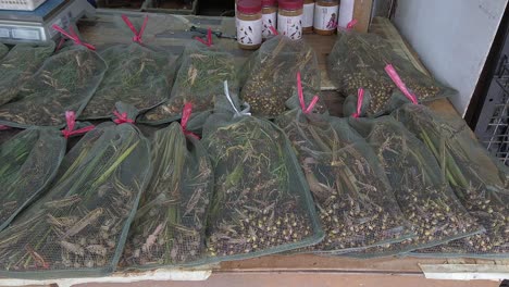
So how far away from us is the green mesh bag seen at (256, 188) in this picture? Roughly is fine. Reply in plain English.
Depth: 1.10 m.
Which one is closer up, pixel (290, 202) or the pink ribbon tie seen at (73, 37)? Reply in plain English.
Pixel (290, 202), by the look of it.
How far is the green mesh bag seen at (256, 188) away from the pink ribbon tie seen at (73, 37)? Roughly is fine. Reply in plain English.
Roughly 0.74 m in a straight line.
